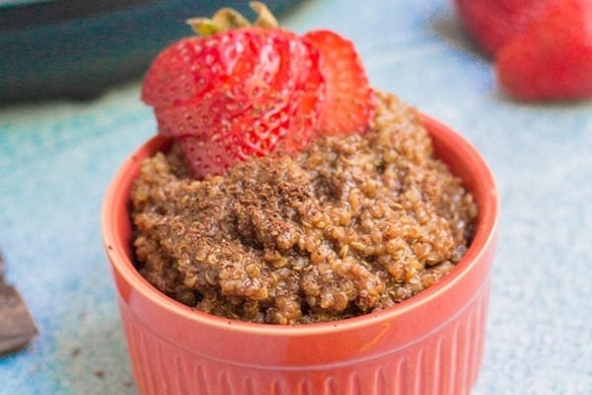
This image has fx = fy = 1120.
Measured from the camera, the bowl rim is 23.4 cm away.
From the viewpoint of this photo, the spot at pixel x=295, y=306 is 24.2 cm away.
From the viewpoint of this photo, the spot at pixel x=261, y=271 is 24.6 cm away.
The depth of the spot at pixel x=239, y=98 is 27.3 cm.
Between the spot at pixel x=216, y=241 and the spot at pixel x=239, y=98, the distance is 4.0 cm.
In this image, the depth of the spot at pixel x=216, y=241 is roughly 25.2 cm.
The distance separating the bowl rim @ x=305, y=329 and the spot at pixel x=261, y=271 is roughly 1.9 cm.
